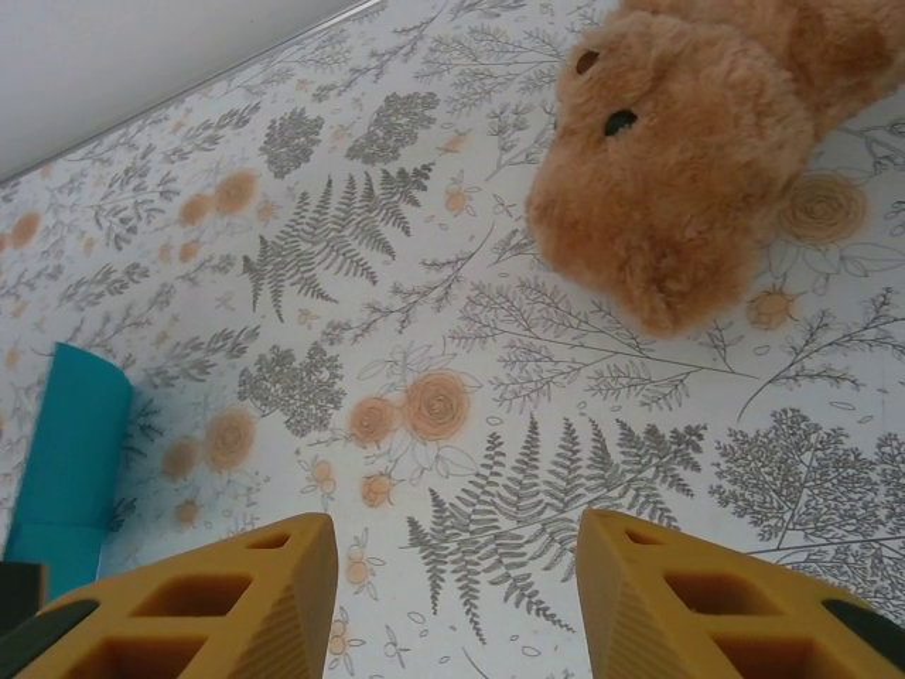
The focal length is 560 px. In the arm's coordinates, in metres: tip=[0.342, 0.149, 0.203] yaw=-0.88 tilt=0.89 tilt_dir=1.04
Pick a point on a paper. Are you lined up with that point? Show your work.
Paper: at (71, 439)
Going straight down, the gripper lands at: (620, 544)
Gap right in the picture ≈ -0.310 m
Gap up in the picture ≈ 0.063 m
Picture right, in the arm's axes = (cos(yaw), sin(yaw)) = (cos(-0.88), sin(-0.88)) = (0.637, -0.771)
Picture up, in the arm's axes = (-sin(yaw), cos(yaw)) = (0.771, 0.637)
Move = gap right · picture right + gap up · picture up = -0.310 · (0.637, -0.771) + 0.063 · (0.771, 0.637) = (-0.149, 0.279) m
Goal = tip + move = (0.342, 0.149) + (-0.149, 0.279) = (0.193, 0.428) m
Length of the move = √((-0.149)² + 0.279²) = 0.316 m
Lined up (within 0.02 m)? 0.316 ≥ 0.02, so no
